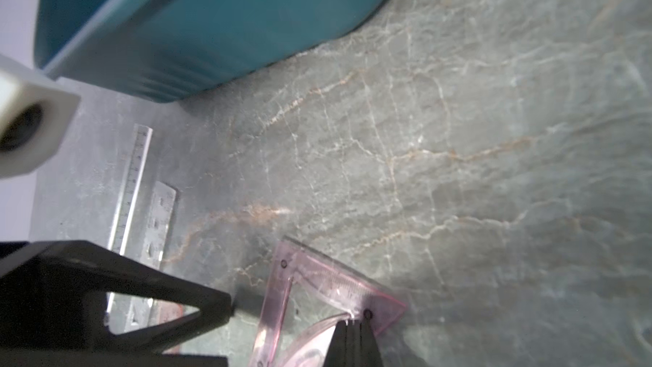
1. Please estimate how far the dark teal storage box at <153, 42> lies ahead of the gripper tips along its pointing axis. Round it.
Close to 3 in.
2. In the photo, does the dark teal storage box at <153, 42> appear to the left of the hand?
yes
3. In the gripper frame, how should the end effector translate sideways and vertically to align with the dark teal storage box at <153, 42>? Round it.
It's 4 in to the left and 4 in up.
